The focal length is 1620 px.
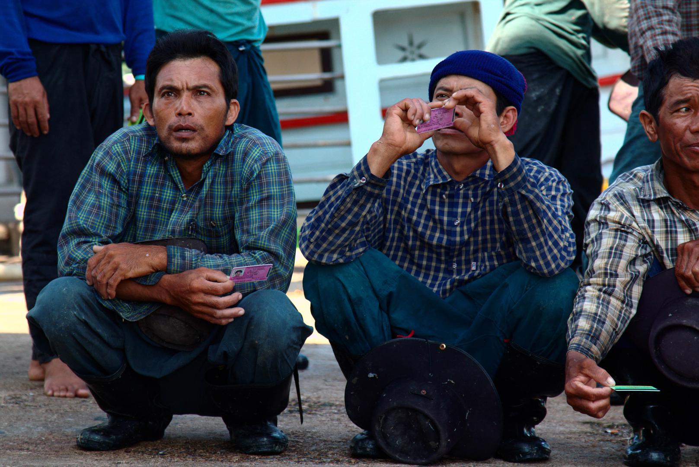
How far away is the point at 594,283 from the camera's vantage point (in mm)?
4965

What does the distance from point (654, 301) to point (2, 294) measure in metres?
9.45

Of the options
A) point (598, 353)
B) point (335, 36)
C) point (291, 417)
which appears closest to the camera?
point (598, 353)

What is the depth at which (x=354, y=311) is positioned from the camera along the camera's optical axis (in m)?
5.07

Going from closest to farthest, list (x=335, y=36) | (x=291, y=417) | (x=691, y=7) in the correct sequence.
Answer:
1. (x=291, y=417)
2. (x=691, y=7)
3. (x=335, y=36)

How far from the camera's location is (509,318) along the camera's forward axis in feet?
16.4

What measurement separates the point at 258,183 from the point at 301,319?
20.9 inches

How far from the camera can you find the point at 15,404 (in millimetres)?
6234

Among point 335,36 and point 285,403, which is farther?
point 335,36

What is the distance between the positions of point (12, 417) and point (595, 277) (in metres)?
2.22

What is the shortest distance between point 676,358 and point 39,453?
75.0 inches

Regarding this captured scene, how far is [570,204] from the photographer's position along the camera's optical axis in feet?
17.3

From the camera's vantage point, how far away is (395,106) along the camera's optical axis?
512cm

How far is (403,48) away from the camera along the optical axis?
17406 mm

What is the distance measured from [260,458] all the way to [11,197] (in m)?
12.3

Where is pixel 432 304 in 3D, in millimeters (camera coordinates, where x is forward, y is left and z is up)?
(5215, -269, -229)

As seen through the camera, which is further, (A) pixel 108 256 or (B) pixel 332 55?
(B) pixel 332 55

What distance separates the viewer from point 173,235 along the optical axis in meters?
5.36

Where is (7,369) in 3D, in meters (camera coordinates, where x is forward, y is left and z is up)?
(7.61, 1.61, -0.64)

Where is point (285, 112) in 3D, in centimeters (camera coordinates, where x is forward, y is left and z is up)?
(1712, 68, 128)

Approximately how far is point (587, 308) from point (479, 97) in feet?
2.60

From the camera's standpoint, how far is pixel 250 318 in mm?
4895
